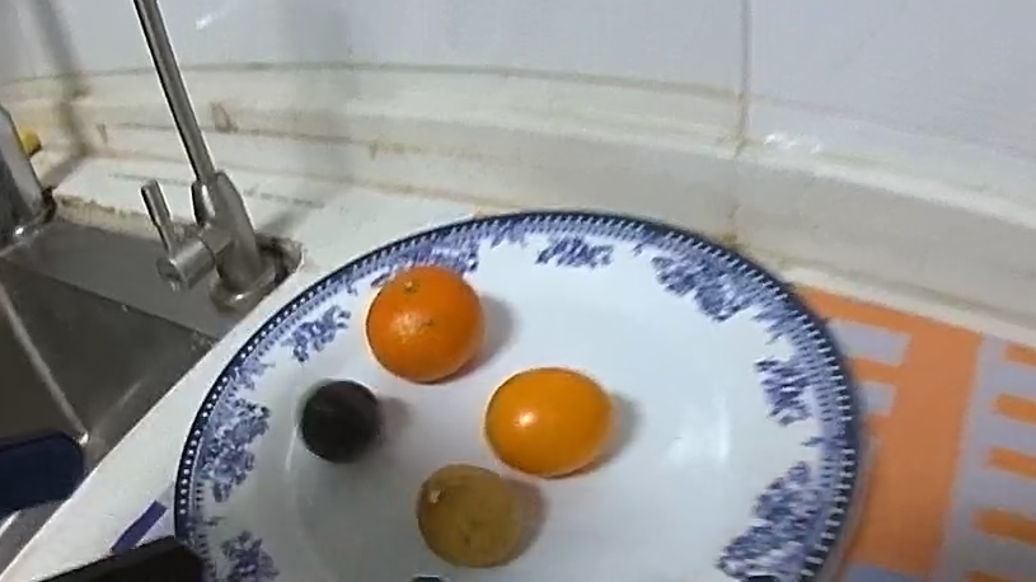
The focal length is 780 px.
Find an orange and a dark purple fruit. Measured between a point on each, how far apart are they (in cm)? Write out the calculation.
Orange: at (545, 422), depth ≈ 22.0 cm
Dark purple fruit: at (340, 418), depth ≈ 23.8 cm
Difference in the image plane ≈ 6.7 cm
Depth difference = 23.8 - 22.0 = 1.8 cm
Total distance = √(difference in the image plane² + depth difference²) = √(6.7² + 1.8²) = 6.9 cm
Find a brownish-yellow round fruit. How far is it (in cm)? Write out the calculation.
Position in the image: (474, 515)
Opposite edges: (417, 500), (532, 539)
Size in the image = √((532 - 417)² + (539 - 500)²) = 121 px
Real size ≈ 3.4 cm
Depth = focal length × real size / size in the image = 780 × 3.4 / 121 = 21.9 cm
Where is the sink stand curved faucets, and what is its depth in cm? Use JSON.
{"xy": [151, 19], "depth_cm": 25.8}
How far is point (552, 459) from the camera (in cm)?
22.2
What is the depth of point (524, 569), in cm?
21.2
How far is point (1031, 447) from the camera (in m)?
0.227
